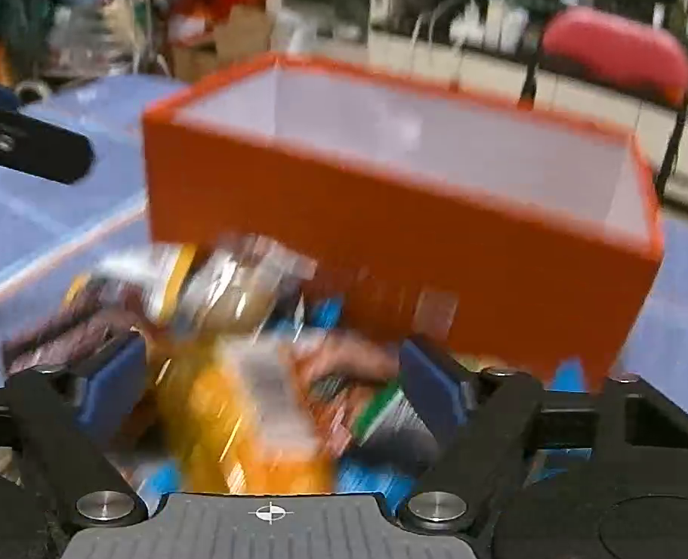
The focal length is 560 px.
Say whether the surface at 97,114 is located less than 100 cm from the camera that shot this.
yes
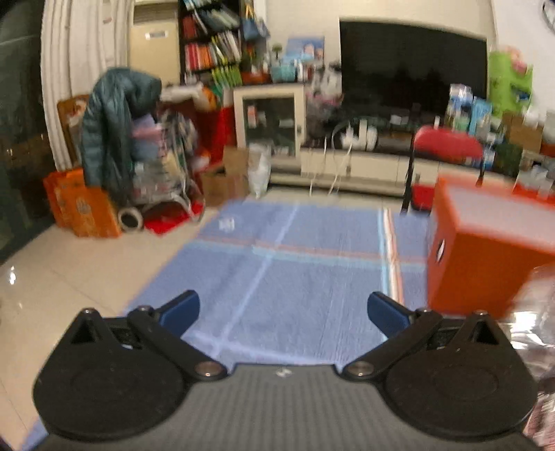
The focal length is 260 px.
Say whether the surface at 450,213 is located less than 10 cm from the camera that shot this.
no
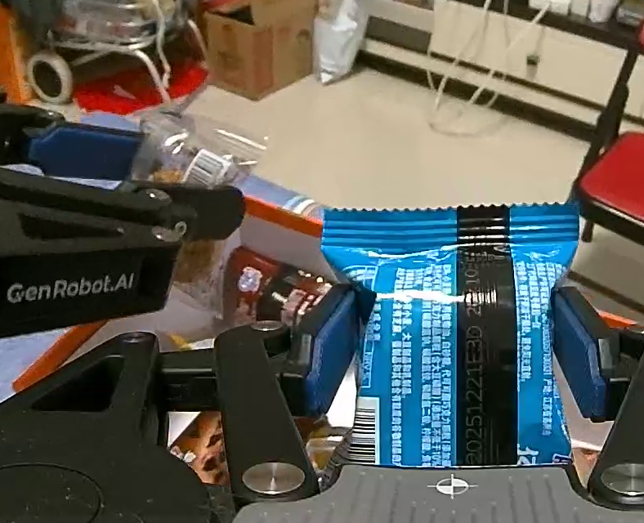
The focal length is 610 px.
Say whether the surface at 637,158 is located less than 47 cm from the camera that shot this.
no
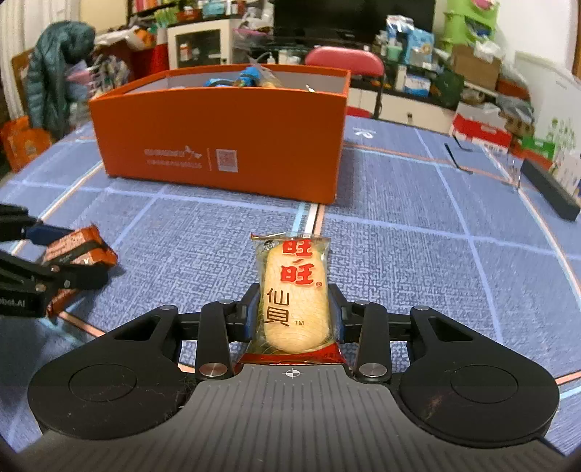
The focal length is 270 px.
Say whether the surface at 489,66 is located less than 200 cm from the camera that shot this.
yes
